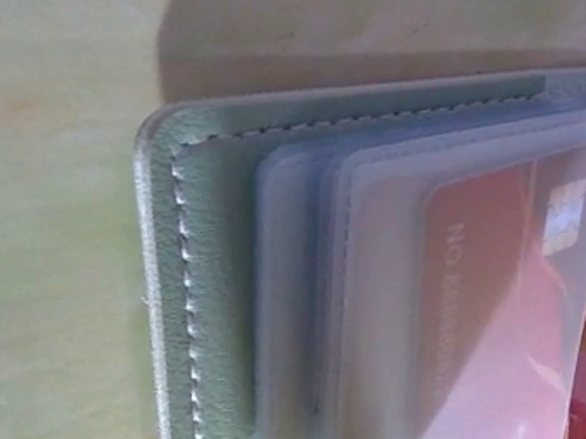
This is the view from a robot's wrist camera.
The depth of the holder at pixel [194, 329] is 0.078 meters.
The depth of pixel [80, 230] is 0.073 meters.
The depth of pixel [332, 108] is 0.079 meters.
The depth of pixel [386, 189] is 0.078 meters.
